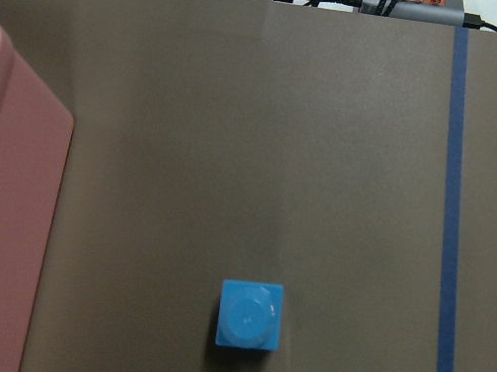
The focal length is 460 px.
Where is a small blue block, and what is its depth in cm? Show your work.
Position in the image: (250, 309)
Endpoints: (246, 348), (252, 283)
Size in pixels = sqrt((252 - 246)^2 + (348 - 283)^2) = 65 px
Physical size: about 3.1 cm
Distance from the camera = focal length * physical size / size in pixels = 460 * 3.1 / 65 = 21.9 cm
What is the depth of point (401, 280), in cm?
27.7
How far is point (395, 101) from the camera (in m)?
0.310
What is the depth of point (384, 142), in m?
0.301
